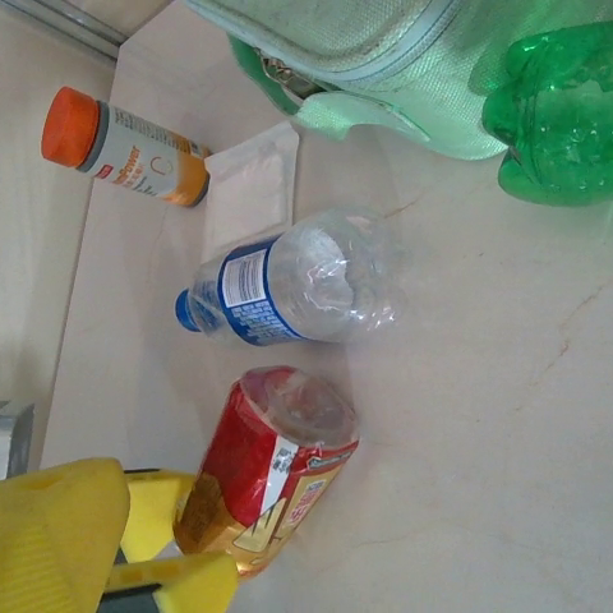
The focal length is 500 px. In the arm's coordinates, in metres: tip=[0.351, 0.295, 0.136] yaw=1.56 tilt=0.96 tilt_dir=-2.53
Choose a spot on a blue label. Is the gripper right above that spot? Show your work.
Blue label: at (244, 293)
Going straight down, the gripper lands at: (586, 465)
Offset right in the image ≈ -0.133 m
Offset up in the image ≈ 0.077 m
Image right, in the arm's axes = (cos(yaw), sin(yaw)) = (cos(1.56), sin(1.56)) = (0.011, 1.000)
Image up, in the arm's axes = (-sin(yaw), cos(yaw)) = (-1.000, 0.011)
Move = offset right * image right + offset up * image up = -0.133 * (0.011, 1.000) + 0.077 * (-1.000, 0.011) = (-0.078, -0.132) m
Goal = tip + move = (0.351, 0.295) + (-0.078, -0.132) = (0.273, 0.163) m
Length of the move = sqrt((-0.078)^2 + (-0.132)^2) = 0.153 m
Lined up (within 0.02 m)? 0.153 >= 0.02, so no
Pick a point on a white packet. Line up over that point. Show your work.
White packet: at (249, 201)
Going straight down, the gripper lands at: (586, 465)
Offset right in the image ≈ -0.207 m
Offset up in the image ≈ 0.169 m
Image right, in the arm's axes = (cos(yaw), sin(yaw)) = (cos(1.56), sin(1.56)) = (0.011, 1.000)
Image up, in the arm's axes = (-sin(yaw), cos(yaw)) = (-1.000, 0.011)
Move = offset right * image right + offset up * image up = -0.207 * (0.011, 1.000) + 0.169 * (-1.000, 0.011) = (-0.171, -0.205) m
Goal = tip + move = (0.351, 0.295) + (-0.171, -0.205) = (0.180, 0.090) m
Length of the move = sqrt((-0.171)^2 + (-0.205)^2) = 0.267 m
Already lined up (within 0.02 m)? 0.267 >= 0.02, so no
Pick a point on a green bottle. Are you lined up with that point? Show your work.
Green bottle: at (607, 111)
Going straight down, the gripper lands at: (586, 465)
Offset right in the image ≈ 0.034 m
Offset up in the image ≈ 0.102 m
Image right, in the arm's axes = (cos(yaw), sin(yaw)) = (cos(1.56), sin(1.56)) = (0.011, 1.000)
Image up, in the arm's axes = (-sin(yaw), cos(yaw)) = (-1.000, 0.011)
Move = offset right * image right + offset up * image up = 0.034 * (0.011, 1.000) + 0.102 * (-1.000, 0.011) = (-0.102, 0.035) m
Goal = tip + move = (0.351, 0.295) + (-0.102, 0.035) = (0.249, 0.330) m
Length of the move = sqrt((-0.102)^2 + 0.035^2) = 0.108 m
Lined up (within 0.02 m)? 0.108 >= 0.02, so no
